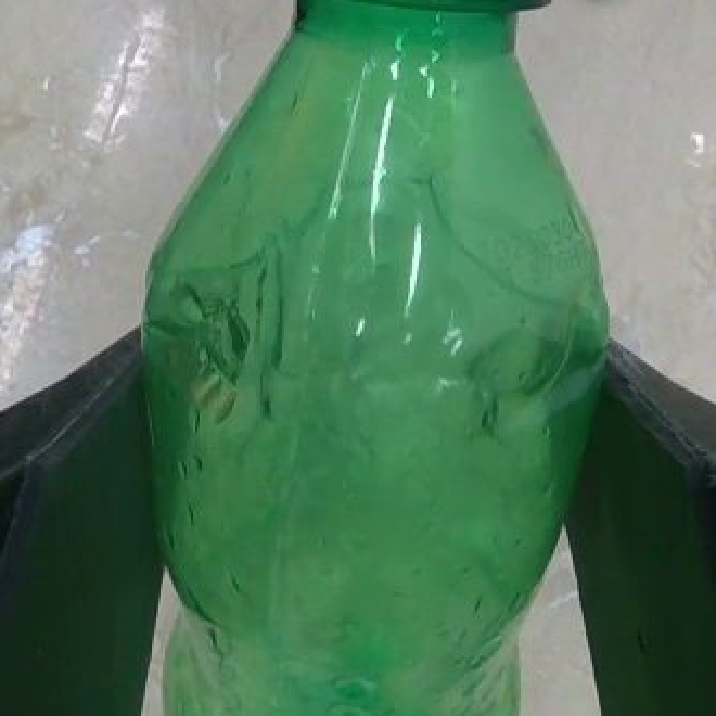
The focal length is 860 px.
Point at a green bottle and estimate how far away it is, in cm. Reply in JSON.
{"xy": [374, 350], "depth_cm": 9.2}
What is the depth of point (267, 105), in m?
0.099
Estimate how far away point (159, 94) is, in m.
0.282
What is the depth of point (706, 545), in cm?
7.6
